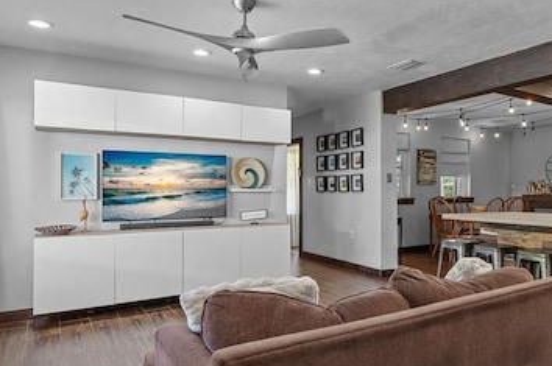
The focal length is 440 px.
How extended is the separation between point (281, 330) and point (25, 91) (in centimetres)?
401

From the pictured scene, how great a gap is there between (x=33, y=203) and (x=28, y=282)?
2.39ft

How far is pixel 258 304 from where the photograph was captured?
1389mm

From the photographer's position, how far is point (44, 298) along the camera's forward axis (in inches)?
161

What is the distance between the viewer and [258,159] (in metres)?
5.32

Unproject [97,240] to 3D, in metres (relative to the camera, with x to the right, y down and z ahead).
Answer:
(-1.59, 0.53, 4.27)

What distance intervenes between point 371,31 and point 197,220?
2742 mm

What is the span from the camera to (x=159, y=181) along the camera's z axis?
4.85 meters

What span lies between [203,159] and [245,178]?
1.75ft

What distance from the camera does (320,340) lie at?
123 centimetres

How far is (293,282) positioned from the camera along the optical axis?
64.9 inches

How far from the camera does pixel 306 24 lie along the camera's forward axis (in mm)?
3341

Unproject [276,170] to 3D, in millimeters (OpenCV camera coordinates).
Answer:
(47, -151, 5425)

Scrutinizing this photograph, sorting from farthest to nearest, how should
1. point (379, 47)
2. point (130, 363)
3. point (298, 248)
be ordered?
point (298, 248) → point (379, 47) → point (130, 363)

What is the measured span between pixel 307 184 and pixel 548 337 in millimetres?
5795

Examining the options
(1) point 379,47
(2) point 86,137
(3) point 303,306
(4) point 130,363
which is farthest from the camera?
(2) point 86,137

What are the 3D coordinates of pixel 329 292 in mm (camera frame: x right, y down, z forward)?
(644, 1252, 4943)

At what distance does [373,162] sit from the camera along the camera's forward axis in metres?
5.76

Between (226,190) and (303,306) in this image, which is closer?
(303,306)

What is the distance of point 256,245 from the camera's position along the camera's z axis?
4.93 m

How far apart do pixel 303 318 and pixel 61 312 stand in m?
3.51

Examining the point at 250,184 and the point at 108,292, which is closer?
the point at 108,292

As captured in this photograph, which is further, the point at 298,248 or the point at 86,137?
the point at 298,248
